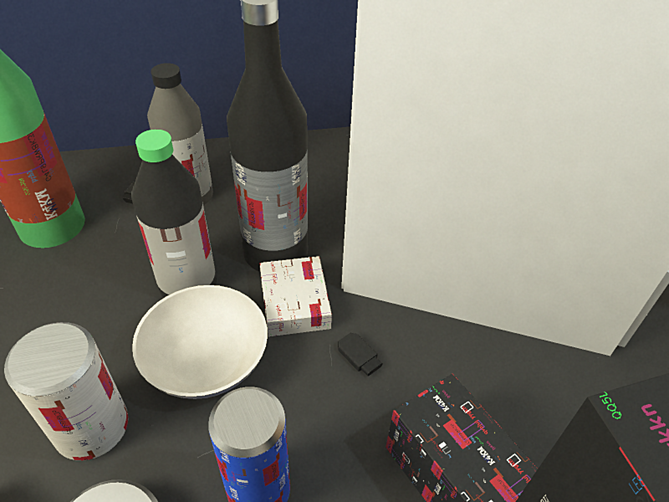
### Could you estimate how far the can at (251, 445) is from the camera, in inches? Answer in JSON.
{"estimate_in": 15.6}

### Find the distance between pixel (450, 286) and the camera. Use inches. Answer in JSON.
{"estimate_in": 23.9}

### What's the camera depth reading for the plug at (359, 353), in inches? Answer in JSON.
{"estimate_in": 23.4}

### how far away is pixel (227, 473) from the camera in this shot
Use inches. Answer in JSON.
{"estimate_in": 16.8}

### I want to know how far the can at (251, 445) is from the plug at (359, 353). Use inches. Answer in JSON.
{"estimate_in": 8.4}

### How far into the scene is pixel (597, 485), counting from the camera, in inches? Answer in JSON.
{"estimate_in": 10.7}

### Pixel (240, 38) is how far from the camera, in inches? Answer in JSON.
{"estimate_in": 35.1}

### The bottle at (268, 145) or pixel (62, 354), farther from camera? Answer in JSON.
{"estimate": "bottle at (268, 145)"}

